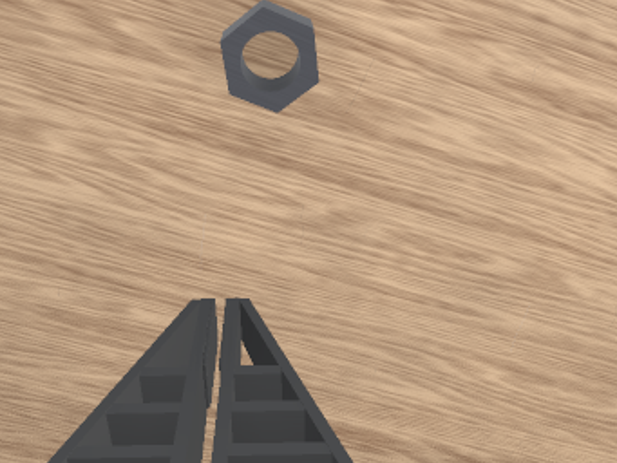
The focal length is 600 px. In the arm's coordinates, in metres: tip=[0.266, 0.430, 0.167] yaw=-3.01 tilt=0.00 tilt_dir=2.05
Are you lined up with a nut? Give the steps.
Nut: at (279, 85)
Where the gripper would land: (249, 64)
Offset right in the image ~ 0.013 m
Offset up in the image ~ -0.006 m
Image right, in the arm's axes = (cos(yaw), sin(yaw)) = (cos(-3.01), sin(-3.01)) = (-0.991, -0.131)
Image up, in the arm's axes = (-sin(yaw), cos(yaw)) = (0.131, -0.991)
Move = offset right * image right + offset up * image up = 0.013 * (-0.991, -0.131) + (-0.006) * (0.131, -0.991) = (-0.014, 0.004) m
Target = tip + move = (0.266, 0.430) + (-0.014, 0.004) = (0.252, 0.434) m
Length of the move = sqrt((-0.014)**2 + 0.004**2) = 0.015 m
Lined up (within 0.02 m)? 0.015 < 0.02, so yes
